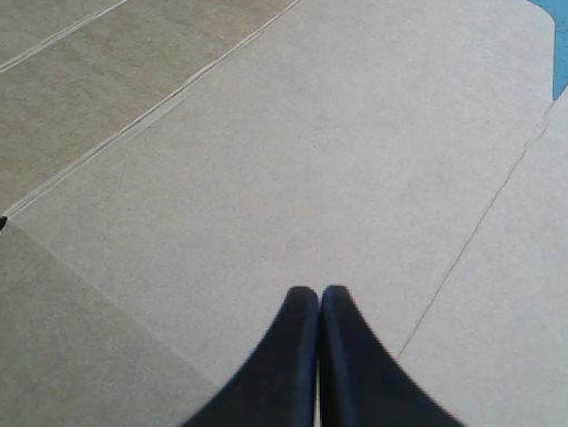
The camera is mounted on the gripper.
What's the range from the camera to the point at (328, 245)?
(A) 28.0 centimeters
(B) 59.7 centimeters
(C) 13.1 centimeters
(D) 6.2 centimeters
(A)
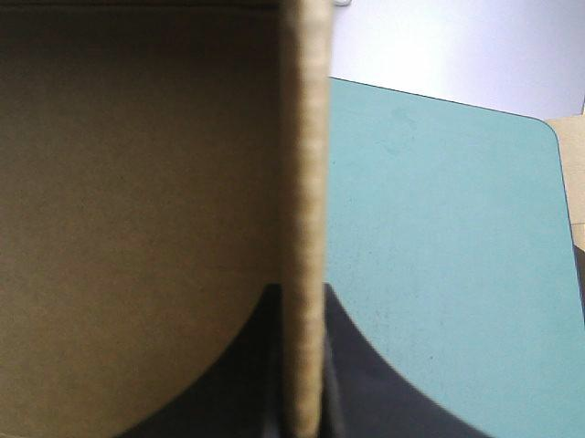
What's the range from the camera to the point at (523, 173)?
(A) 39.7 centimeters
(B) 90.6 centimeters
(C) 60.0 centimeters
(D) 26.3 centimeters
(C)
